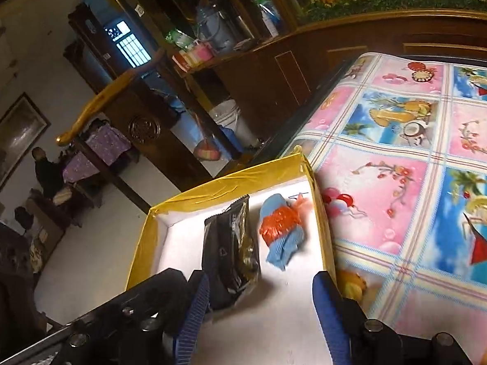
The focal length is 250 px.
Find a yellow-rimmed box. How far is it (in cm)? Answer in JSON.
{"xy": [231, 183], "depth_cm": 30.9}
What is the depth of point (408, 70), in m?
0.367
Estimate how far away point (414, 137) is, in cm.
27.1
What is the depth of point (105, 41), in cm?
243.2
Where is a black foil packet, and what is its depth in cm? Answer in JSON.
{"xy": [229, 255], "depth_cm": 23.5}
